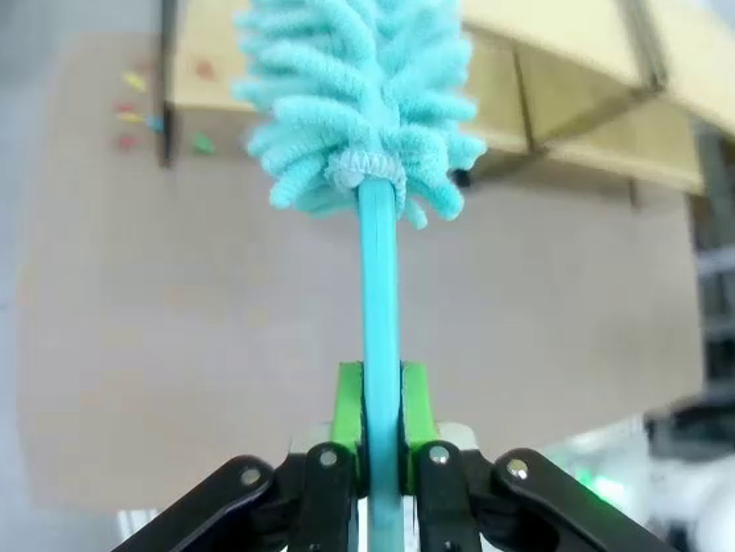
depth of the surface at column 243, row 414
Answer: 52.6 cm
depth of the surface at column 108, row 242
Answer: 49.9 cm
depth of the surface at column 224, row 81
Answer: 41.3 cm
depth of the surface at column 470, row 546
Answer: 7.6 cm
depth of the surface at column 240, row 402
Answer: 52.8 cm
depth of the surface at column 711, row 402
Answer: 187.3 cm
